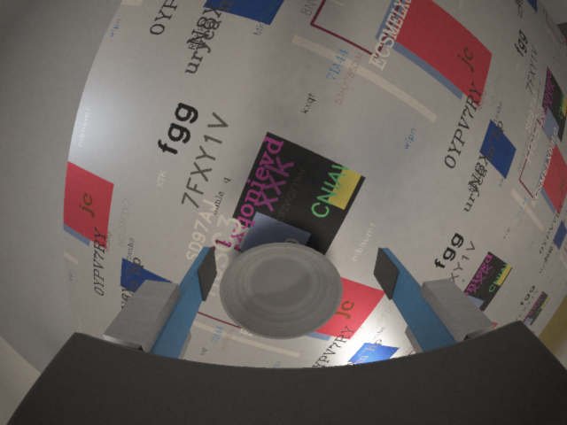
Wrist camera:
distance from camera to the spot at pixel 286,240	19.2 cm.
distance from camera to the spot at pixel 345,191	18.0 cm.
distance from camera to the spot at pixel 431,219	19.0 cm.
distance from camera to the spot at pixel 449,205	18.6 cm.
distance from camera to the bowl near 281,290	20.2 cm.
